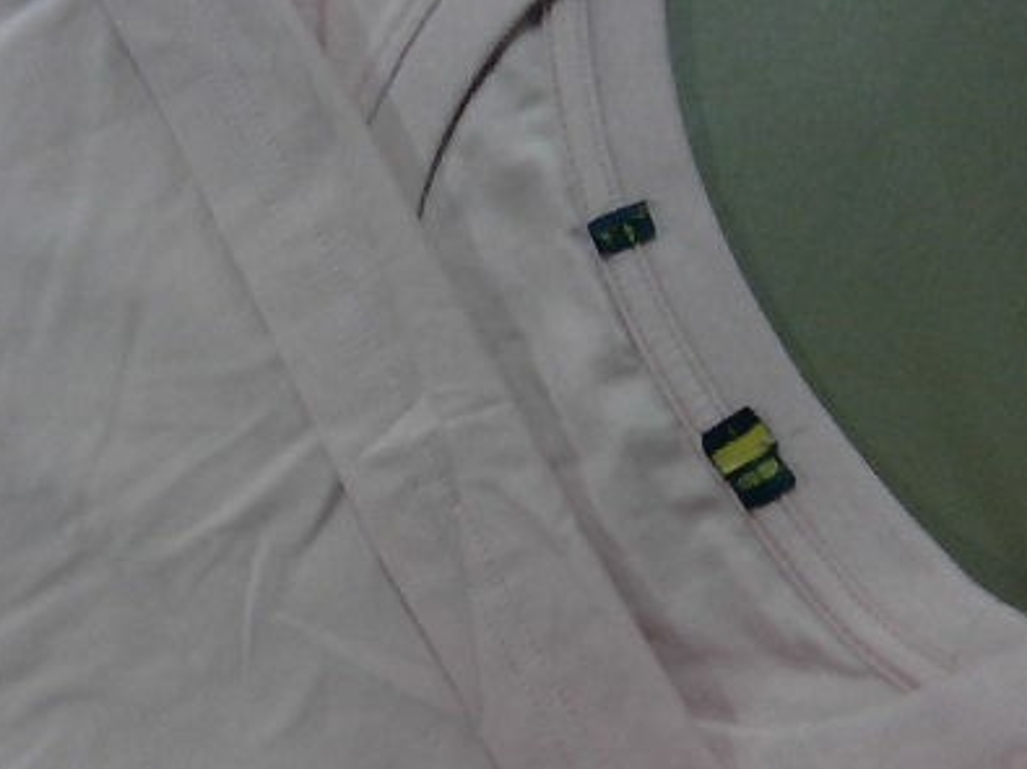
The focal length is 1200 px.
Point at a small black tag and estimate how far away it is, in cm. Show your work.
Position in the image: (744, 450)
Opposite edges: (724, 422), (775, 497)
Size in the image = √((775 - 724)² + (497 - 422)²) = 91 px
Actual size ≈ 1.7 cm
Depth = focal length × actual size / size in the image = 1200 × 1.7 / 91 = 22.4 cm
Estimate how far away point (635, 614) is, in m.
0.23
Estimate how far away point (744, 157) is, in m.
0.23
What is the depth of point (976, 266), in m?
0.23
